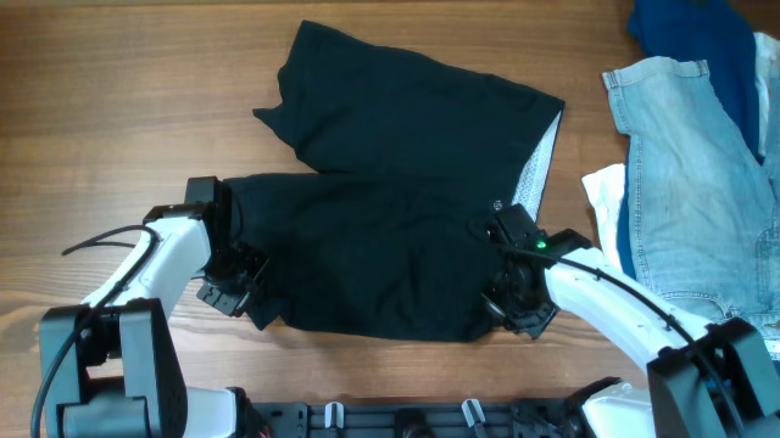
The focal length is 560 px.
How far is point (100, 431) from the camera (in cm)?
43.4
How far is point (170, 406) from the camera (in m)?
0.45
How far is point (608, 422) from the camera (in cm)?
63.3
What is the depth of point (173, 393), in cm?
46.1
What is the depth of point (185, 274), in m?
0.57
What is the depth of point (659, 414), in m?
0.45
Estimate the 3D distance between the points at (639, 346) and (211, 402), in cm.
44.8
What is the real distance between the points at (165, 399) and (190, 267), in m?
0.18
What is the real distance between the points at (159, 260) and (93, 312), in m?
0.08
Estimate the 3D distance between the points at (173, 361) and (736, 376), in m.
0.48
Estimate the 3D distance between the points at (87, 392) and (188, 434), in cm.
13.4
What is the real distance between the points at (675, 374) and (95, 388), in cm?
45.9
